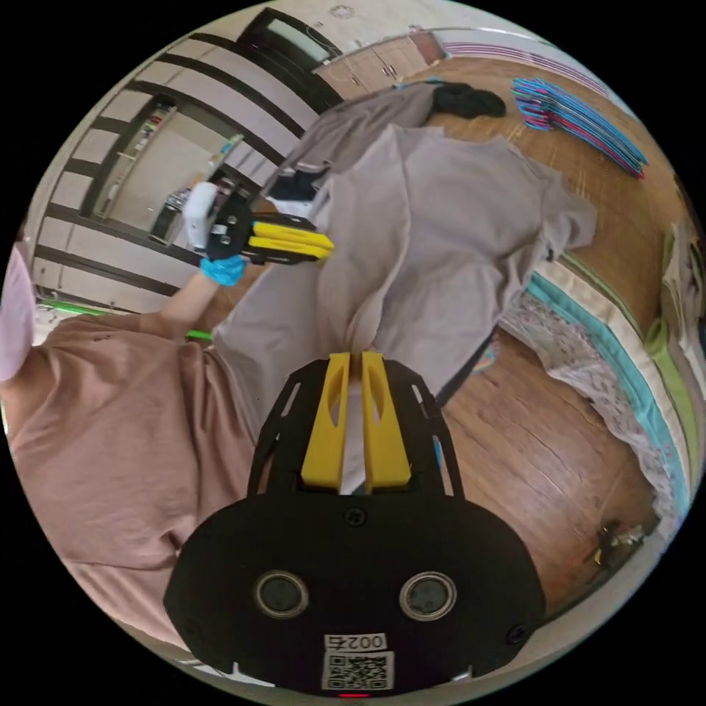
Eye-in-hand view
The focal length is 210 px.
Find any shirt. Give the pixel, then the depth in centimetres. Write "absent" for anything that's not in the picture. -> (442, 220), 31.0 cm
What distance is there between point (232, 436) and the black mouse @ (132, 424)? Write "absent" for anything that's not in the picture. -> absent
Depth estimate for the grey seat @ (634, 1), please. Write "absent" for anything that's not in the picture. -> absent
Camera distance of point (358, 214)? -> ~39.1 cm
